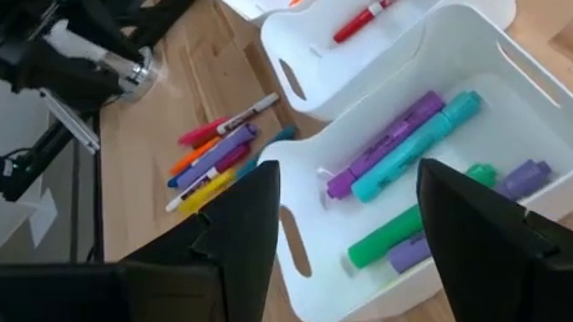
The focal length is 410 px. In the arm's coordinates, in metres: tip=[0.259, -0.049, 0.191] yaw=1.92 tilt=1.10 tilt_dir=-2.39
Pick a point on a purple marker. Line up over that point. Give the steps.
Purple marker: pixel (427, 106)
Spot straight below the gripper: (541, 287)
Gap right in the picture ≈ -0.038 m
Gap up in the picture ≈ 0.131 m
Picture right, in the arm's axes = (cos(yaw), sin(yaw)) = (cos(1.92), sin(1.92)) = (-0.342, 0.940)
Picture up, in the arm's axes = (-sin(yaw), cos(yaw)) = (-0.940, -0.342)
Move = gap right * picture right + gap up * picture up = -0.038 * (-0.342, 0.940) + 0.131 * (-0.940, -0.342) = (-0.110, -0.081) m
Target = tip + move = (0.259, -0.049) + (-0.110, -0.081) = (0.149, -0.130) m
Distance to move = sqrt((-0.110)^2 + (-0.081)^2) = 0.137 m
Lined up before the move (within 0.02 m)? 0.137 >= 0.02, so no
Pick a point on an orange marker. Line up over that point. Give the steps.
Orange marker: pixel (192, 156)
Spot straight below the gripper: (541, 287)
Gap right in the picture ≈ -0.338 m
Gap up in the picture ≈ 0.182 m
Picture right, in the arm's axes = (cos(yaw), sin(yaw)) = (cos(1.92), sin(1.92)) = (-0.342, 0.940)
Picture up, in the arm's axes = (-sin(yaw), cos(yaw)) = (-0.940, -0.342)
Move = gap right * picture right + gap up * picture up = -0.338 * (-0.342, 0.940) + 0.182 * (-0.940, -0.342) = (-0.055, -0.380) m
Target = tip + move = (0.259, -0.049) + (-0.055, -0.380) = (0.204, -0.429) m
Distance to move = sqrt((-0.055)^2 + (-0.380)^2) = 0.384 m
Lined up before the move (within 0.02 m)? 0.384 >= 0.02, so no
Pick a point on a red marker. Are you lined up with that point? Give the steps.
Red marker: pixel (364, 18)
Spot straight below the gripper: (541, 287)
Gap right in the picture ≈ -0.085 m
Gap up in the picture ≈ 0.260 m
Picture right, in the arm's axes = (cos(yaw), sin(yaw)) = (cos(1.92), sin(1.92)) = (-0.342, 0.940)
Picture up, in the arm's axes = (-sin(yaw), cos(yaw)) = (-0.940, -0.342)
Move = gap right * picture right + gap up * picture up = -0.085 * (-0.342, 0.940) + 0.260 * (-0.940, -0.342) = (-0.215, -0.169) m
Target = tip + move = (0.259, -0.049) + (-0.215, -0.169) = (0.044, -0.218) m
Distance to move = sqrt((-0.215)^2 + (-0.169)^2) = 0.273 m
Lined up (within 0.02 m)? 0.273 >= 0.02, so no
